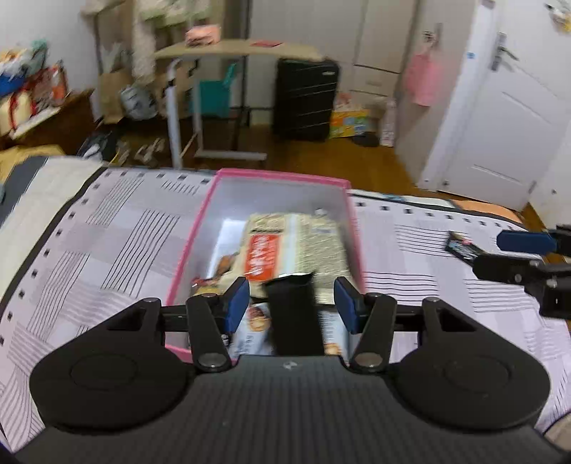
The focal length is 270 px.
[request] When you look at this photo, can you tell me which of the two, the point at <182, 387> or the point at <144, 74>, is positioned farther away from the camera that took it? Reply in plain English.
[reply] The point at <144, 74>, it's more distant.
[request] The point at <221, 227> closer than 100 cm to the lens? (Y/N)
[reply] Y
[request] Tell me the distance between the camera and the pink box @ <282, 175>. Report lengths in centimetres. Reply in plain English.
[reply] The pink box @ <282, 175> sits about 40.3 cm away.
